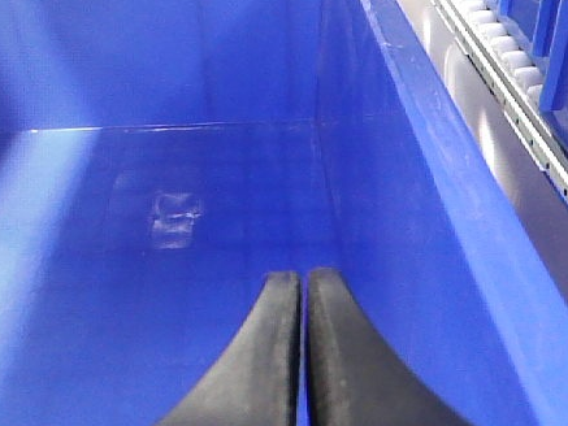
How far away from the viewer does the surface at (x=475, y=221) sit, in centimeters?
17.8 cm
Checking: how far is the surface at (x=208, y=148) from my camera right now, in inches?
20.4 in
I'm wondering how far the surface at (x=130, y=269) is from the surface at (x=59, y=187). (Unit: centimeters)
11.2 cm
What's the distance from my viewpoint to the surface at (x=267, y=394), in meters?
0.079 m
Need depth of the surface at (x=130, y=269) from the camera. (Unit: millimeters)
411 mm
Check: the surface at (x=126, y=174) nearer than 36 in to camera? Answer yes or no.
yes
